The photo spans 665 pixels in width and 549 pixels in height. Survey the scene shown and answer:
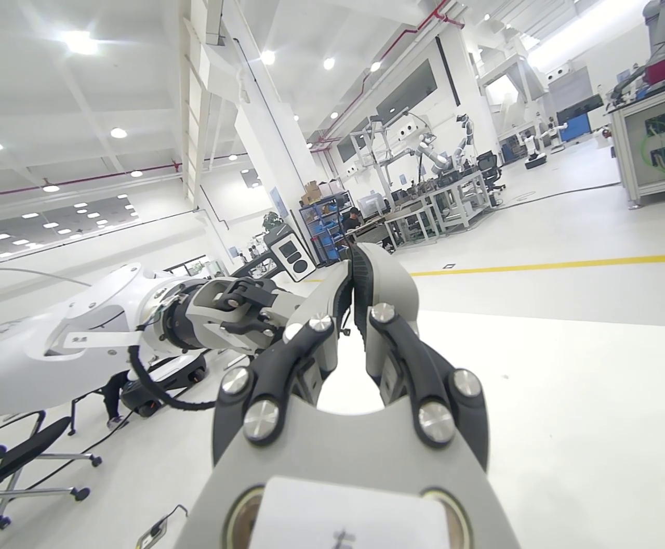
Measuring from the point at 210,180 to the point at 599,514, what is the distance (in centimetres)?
828.7

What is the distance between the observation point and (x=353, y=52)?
5792 millimetres

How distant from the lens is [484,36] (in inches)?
230.60

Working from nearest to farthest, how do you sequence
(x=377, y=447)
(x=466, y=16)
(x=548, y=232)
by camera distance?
(x=377, y=447) → (x=548, y=232) → (x=466, y=16)

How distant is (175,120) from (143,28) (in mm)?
2046

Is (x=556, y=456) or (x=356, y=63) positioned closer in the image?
(x=556, y=456)

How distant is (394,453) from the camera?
5.5cm

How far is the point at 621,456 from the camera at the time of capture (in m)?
0.248

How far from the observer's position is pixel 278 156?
15.027 ft

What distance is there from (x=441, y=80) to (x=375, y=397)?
7795 mm

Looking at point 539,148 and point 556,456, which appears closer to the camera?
point 556,456

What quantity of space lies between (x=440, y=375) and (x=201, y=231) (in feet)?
27.173

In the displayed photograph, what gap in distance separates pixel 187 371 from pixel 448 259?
10.522 feet

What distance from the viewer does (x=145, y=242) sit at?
6175 mm

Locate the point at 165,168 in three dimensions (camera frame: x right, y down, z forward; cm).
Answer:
(-551.5, -259.1, 682.2)

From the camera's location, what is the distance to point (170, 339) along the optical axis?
20.6cm

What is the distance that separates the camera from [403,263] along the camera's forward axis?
3612 mm

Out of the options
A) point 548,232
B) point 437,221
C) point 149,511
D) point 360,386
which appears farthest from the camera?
point 437,221

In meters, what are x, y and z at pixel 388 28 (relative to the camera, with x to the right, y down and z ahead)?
(0.877, -5.511, 5.611)

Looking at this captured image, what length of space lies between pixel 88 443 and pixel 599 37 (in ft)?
33.887

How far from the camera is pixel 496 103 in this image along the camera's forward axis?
6010mm

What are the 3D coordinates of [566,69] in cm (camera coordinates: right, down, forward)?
(497.6, -434.1, 537.8)

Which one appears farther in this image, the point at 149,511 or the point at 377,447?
the point at 149,511
